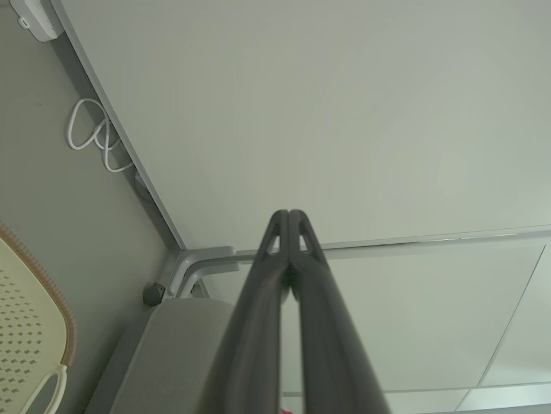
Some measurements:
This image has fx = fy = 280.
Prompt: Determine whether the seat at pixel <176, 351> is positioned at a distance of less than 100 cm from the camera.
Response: Yes

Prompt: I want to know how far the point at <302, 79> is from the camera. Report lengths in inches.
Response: 23.2 in

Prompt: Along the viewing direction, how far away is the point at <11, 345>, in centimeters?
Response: 42.7 cm

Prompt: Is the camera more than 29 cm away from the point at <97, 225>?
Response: Yes

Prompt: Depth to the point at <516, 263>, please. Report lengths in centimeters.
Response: 85.7 cm

